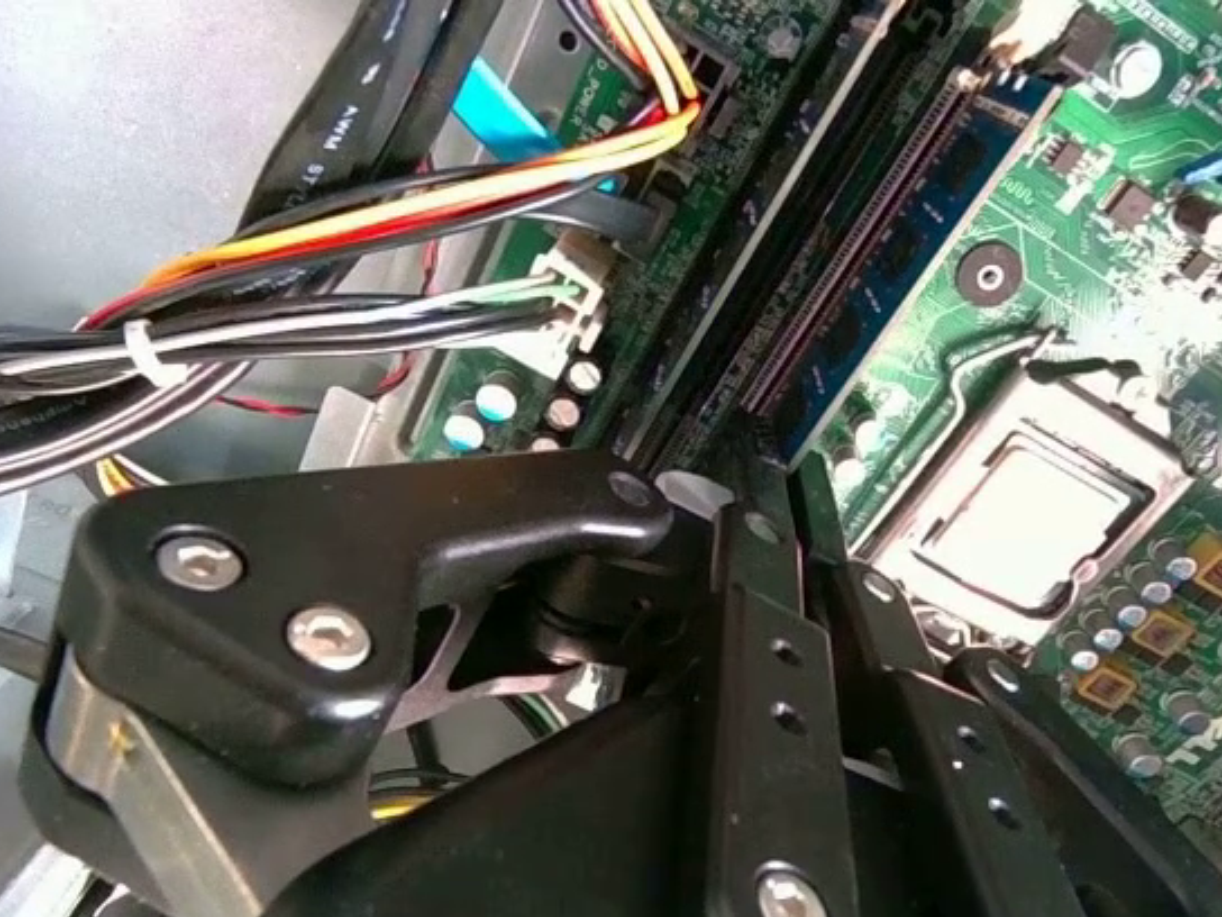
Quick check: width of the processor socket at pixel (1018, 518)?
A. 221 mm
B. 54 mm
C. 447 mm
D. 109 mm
B. 54 mm
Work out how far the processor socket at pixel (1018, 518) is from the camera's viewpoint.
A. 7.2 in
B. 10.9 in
A. 7.2 in
